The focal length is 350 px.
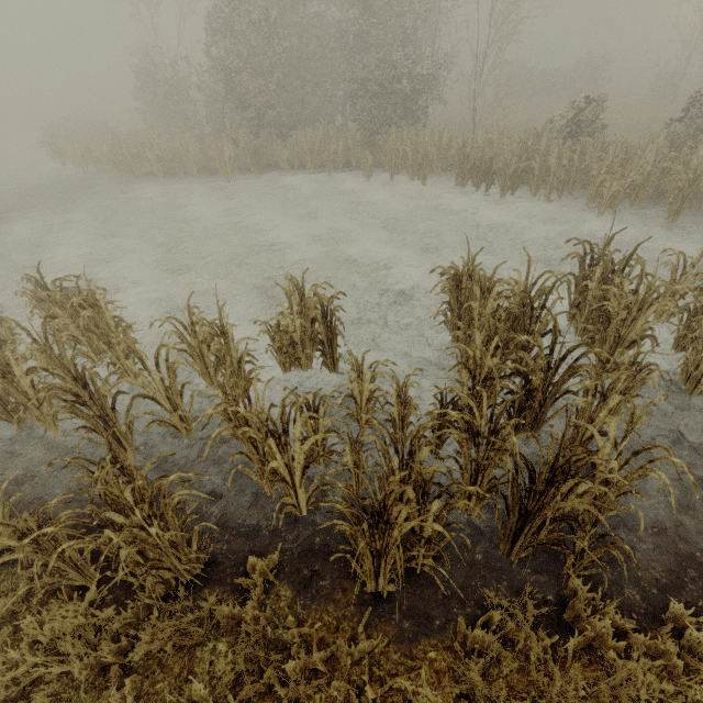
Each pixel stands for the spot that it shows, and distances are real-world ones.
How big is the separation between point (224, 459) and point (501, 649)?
3.84 m

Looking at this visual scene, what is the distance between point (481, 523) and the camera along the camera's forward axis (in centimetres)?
413

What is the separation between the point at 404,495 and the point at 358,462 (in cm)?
65

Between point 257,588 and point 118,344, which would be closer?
point 257,588

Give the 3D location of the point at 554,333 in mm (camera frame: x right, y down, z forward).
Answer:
(2315, -207, 4016)

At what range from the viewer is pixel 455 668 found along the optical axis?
2965 mm

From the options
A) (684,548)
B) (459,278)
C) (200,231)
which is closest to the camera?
(684,548)

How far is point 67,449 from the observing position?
5344 mm

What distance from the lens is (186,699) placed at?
2947mm

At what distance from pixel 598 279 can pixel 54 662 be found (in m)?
8.33

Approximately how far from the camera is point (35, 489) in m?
4.82

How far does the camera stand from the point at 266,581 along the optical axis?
3.74 m

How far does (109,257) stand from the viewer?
37.2ft

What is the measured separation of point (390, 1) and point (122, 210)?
15.8m

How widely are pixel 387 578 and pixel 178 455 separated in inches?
137

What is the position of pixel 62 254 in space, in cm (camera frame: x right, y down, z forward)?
(-966, -324, 1173)

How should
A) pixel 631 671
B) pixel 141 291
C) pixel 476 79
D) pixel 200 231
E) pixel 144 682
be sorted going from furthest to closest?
pixel 476 79
pixel 200 231
pixel 141 291
pixel 144 682
pixel 631 671

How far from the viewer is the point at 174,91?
22.8m

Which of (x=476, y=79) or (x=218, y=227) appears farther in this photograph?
(x=476, y=79)

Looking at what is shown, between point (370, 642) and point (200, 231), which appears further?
point (200, 231)

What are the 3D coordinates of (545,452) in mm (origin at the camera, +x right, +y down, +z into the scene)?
(2672, 1385, 4844)

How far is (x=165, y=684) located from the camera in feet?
10.3

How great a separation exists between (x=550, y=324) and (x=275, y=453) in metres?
6.27
